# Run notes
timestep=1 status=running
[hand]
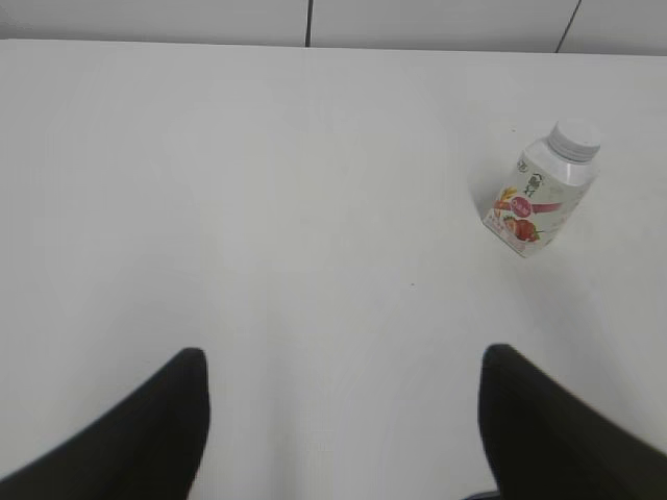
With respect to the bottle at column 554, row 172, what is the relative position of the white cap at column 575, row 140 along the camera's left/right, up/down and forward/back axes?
Right 11 mm / up 24 mm / back 12 mm
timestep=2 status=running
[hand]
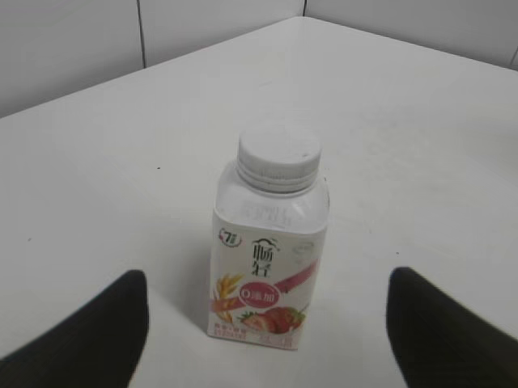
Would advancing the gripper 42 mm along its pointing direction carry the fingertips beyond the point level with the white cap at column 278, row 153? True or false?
False
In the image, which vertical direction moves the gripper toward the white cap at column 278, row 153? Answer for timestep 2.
Up
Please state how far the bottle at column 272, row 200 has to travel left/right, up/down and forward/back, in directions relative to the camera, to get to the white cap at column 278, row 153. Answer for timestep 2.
Right 2 mm / up 21 mm / back 4 mm
